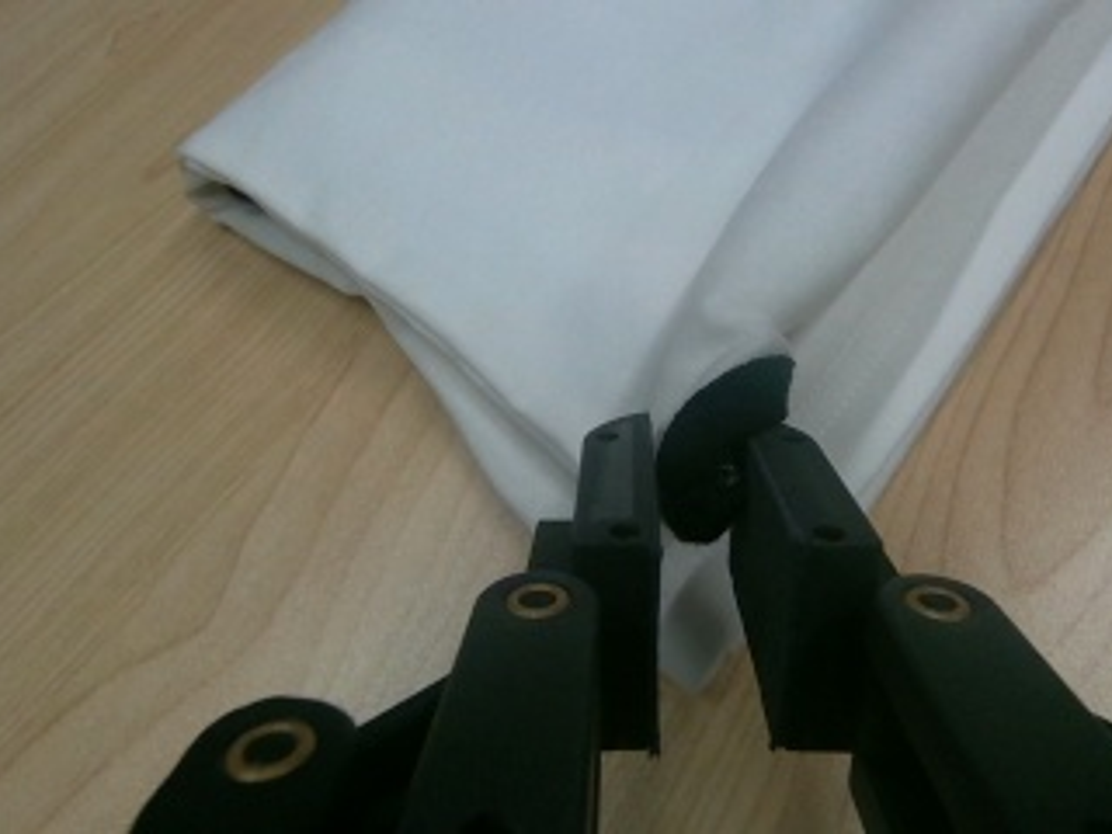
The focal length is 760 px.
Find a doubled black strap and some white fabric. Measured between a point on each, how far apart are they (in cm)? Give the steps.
Doubled black strap: at (734, 408), depth ≈ 9.7 cm
White fabric: at (637, 192), depth ≈ 15.8 cm
Difference across the image ≈ 4.7 cm
Depth difference = 15.8 - 9.7 = 6.1 cm
Distance = sqrt(difference across the image^2 + depth difference^2) = sqrt(4.7^2 + 6.1^2) = 7.7 cm
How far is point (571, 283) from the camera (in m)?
0.144
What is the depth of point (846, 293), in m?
0.141
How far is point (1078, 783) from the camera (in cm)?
4.7
